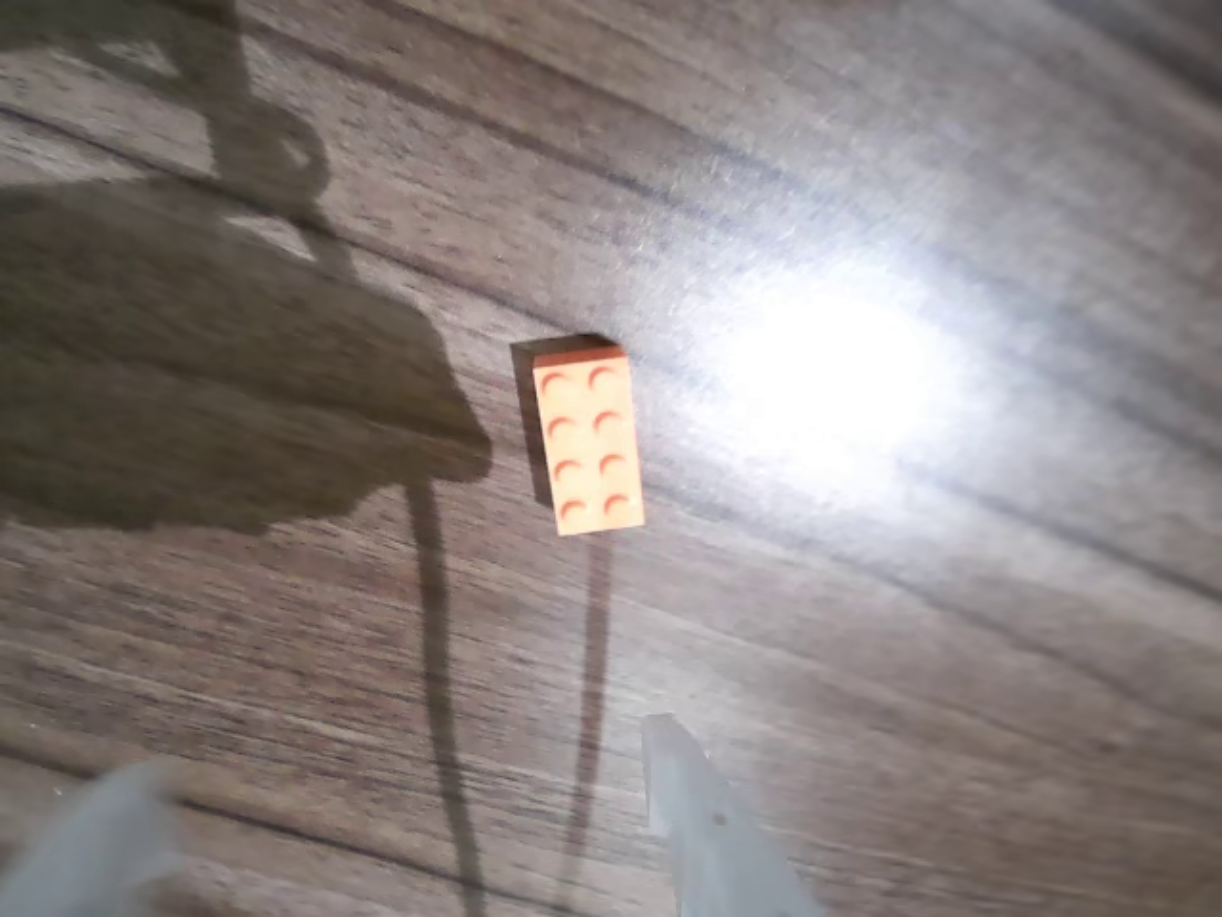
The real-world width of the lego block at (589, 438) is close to 1.7 centimetres.
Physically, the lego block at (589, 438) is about 3.5 centimetres in length.
